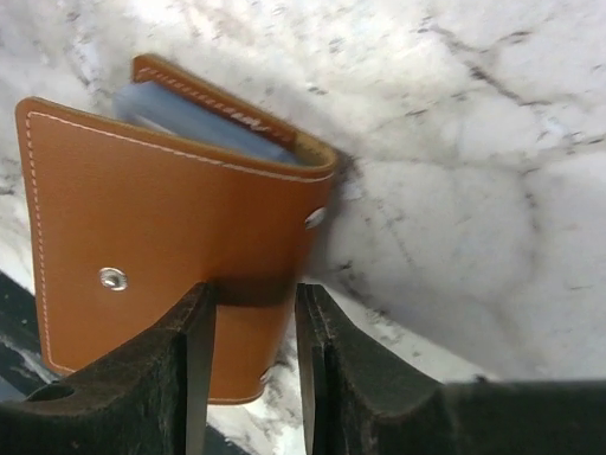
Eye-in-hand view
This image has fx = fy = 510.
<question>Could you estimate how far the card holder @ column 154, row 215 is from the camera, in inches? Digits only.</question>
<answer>5.3</answer>
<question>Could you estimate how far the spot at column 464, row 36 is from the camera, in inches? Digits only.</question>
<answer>4.1</answer>
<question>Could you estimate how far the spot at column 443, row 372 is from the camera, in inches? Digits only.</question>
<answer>5.9</answer>
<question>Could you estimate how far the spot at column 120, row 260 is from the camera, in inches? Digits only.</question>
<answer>5.7</answer>
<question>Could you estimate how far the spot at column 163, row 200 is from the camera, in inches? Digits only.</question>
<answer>5.2</answer>
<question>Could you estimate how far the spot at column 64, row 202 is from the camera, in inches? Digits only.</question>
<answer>5.4</answer>
